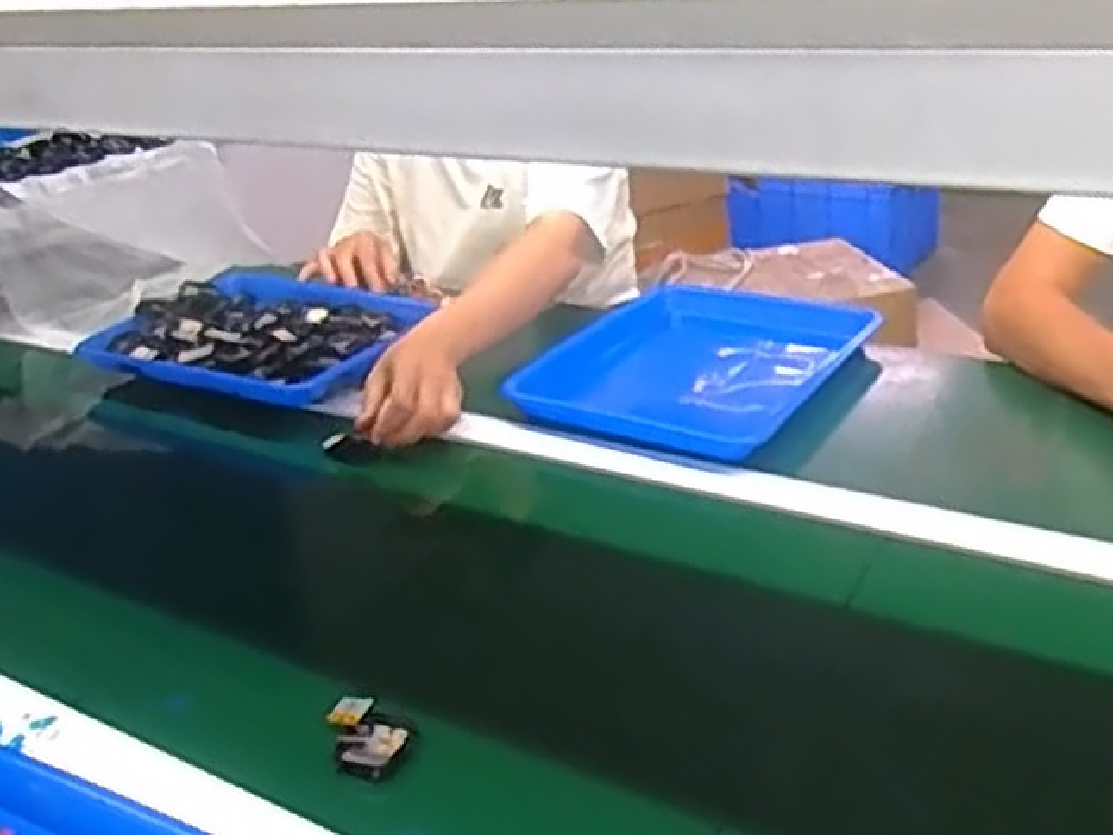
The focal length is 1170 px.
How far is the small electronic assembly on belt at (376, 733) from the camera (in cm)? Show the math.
Endpoints: (329, 728), (413, 728)
Actual span ~ 4.8 cm
Apparent span = 413 - 329 = 84 px
Distance = focal length * actual span / apparent span = 1170 * 4.8 / 84 = 66.9 cm
